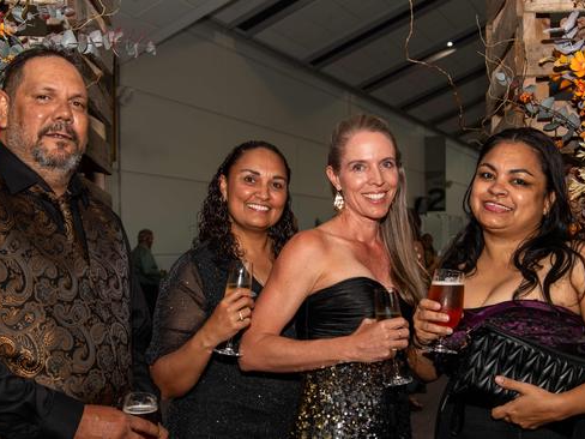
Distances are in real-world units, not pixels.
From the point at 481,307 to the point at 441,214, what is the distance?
1533cm

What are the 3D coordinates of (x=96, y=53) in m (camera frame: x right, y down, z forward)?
(-0.68, -0.58, 2.27)

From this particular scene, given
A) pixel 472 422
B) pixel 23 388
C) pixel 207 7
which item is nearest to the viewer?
pixel 23 388

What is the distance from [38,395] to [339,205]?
121 cm

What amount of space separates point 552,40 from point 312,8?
6.94 metres

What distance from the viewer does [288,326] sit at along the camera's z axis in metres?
2.40

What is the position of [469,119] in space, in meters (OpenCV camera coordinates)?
(4.72, -2.67, 17.56)

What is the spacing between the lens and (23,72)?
1.89m

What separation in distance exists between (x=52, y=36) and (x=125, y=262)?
2.62 ft

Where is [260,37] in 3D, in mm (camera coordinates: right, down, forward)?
(-482, -2754, 9915)

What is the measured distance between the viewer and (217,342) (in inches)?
84.3

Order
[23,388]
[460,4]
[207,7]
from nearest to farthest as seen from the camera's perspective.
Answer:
[23,388] < [207,7] < [460,4]

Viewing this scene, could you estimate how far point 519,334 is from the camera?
2060mm

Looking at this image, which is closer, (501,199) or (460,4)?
(501,199)

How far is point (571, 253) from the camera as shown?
211cm

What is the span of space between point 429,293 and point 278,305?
1.56ft

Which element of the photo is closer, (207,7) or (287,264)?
(287,264)

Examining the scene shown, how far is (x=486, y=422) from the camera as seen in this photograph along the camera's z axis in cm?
207

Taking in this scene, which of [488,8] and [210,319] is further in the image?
[488,8]

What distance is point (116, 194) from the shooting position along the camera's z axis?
7542mm

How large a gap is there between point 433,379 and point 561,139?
112 cm

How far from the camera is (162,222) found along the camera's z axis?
27.4ft

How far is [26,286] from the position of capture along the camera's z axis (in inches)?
66.2
